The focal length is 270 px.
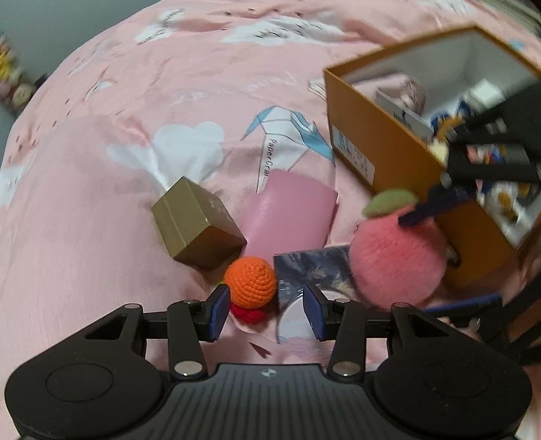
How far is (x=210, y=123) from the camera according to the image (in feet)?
0.985

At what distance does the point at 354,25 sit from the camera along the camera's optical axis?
0.392m

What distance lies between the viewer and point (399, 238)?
0.172 m

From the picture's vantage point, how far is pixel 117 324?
0.081 m

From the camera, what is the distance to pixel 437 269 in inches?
6.50

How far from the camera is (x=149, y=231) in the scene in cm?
19.5

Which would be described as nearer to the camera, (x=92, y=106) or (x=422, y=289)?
(x=422, y=289)

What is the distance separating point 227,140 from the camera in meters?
0.288

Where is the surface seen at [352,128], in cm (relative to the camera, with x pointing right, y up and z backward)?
(7.7, 8.7, -23.8)

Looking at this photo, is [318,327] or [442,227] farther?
[442,227]

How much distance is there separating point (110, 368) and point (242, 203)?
8.73 inches

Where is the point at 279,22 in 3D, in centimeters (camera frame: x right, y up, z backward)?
(1.8, 40.0, -44.1)

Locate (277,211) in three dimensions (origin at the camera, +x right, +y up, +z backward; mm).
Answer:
(7, 8, -251)

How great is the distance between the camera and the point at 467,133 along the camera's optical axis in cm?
11.8

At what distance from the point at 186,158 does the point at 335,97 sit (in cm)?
16.7

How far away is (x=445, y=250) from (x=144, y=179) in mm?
275

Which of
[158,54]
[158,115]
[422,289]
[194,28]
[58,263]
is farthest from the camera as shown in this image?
[194,28]

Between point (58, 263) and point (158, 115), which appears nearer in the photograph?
point (58, 263)

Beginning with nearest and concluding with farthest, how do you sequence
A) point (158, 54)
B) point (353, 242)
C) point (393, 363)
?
1. point (393, 363)
2. point (353, 242)
3. point (158, 54)

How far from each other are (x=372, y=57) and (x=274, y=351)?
279mm

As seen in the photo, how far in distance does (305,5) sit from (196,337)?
62.5 centimetres

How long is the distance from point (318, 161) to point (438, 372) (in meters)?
0.259

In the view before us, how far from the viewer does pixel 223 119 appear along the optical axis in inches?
11.91
